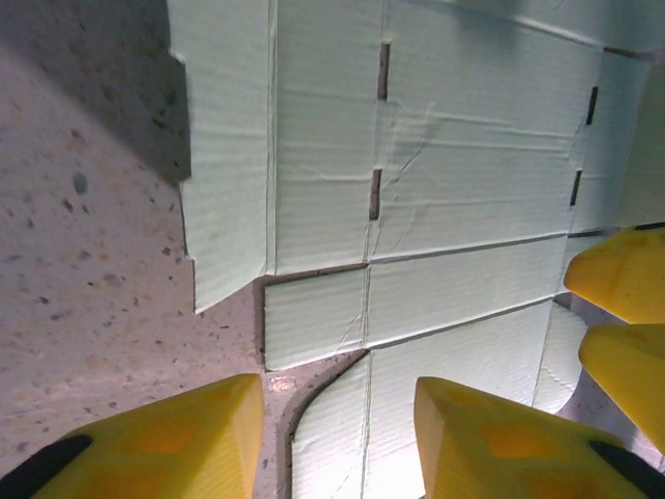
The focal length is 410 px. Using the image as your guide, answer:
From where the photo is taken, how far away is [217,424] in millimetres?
67

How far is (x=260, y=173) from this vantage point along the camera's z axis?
132 mm

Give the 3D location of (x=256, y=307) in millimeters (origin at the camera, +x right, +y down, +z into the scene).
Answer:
(-27, 21, 144)

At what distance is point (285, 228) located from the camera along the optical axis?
0.142 meters

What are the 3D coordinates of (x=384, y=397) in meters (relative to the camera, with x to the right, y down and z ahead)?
(0.025, 0.070, 0.189)

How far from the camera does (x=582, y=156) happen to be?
0.229 meters

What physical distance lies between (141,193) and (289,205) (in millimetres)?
47

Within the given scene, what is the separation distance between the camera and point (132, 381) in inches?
5.00

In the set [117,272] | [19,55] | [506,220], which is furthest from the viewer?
[506,220]

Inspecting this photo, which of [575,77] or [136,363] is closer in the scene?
[136,363]

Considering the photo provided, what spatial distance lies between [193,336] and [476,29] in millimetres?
163

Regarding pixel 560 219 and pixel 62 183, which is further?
pixel 560 219

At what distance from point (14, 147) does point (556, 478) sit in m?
0.131

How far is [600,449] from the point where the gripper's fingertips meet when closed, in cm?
5.1

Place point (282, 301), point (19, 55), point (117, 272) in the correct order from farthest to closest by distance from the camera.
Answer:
1. point (282, 301)
2. point (117, 272)
3. point (19, 55)

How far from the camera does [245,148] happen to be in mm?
127

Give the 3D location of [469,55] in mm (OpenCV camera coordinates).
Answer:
(57, -80, 167)

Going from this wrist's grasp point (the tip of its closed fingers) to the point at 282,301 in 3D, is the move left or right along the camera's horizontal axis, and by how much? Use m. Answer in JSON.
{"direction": "left", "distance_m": 0.020}

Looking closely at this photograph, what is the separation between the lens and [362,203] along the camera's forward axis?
0.514 feet

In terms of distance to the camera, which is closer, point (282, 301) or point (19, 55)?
point (19, 55)

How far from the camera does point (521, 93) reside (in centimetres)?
18.9

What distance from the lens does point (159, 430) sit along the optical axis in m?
0.070

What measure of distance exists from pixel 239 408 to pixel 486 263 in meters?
0.164

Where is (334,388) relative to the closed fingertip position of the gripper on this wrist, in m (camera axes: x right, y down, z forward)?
(-0.001, 0.025, 0.078)

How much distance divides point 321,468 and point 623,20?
279 mm

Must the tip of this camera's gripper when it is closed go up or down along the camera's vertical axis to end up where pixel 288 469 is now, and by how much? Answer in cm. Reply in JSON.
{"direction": "down", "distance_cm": 5.9}

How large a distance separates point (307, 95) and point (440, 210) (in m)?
0.080
